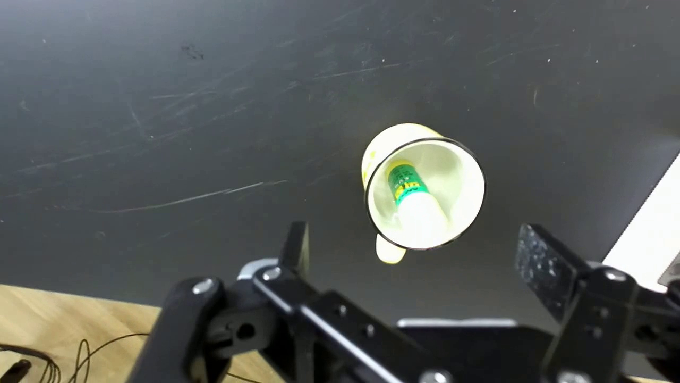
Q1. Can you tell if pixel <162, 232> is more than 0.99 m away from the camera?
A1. no

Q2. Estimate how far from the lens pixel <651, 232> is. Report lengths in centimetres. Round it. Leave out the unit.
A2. 40

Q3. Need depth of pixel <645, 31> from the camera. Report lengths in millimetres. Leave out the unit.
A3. 350

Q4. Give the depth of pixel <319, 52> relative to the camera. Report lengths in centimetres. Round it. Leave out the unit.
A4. 34

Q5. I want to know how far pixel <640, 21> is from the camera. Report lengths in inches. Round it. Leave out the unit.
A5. 14

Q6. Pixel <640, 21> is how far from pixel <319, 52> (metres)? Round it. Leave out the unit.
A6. 0.29

